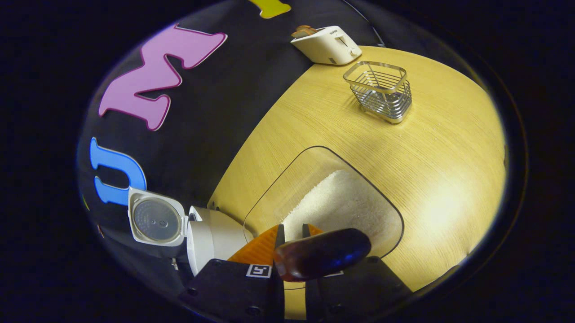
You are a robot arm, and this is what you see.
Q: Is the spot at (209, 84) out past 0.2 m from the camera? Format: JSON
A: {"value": true}
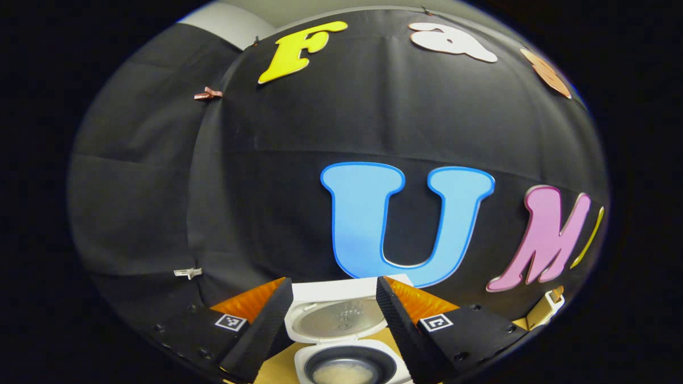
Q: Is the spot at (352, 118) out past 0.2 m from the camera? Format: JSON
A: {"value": true}
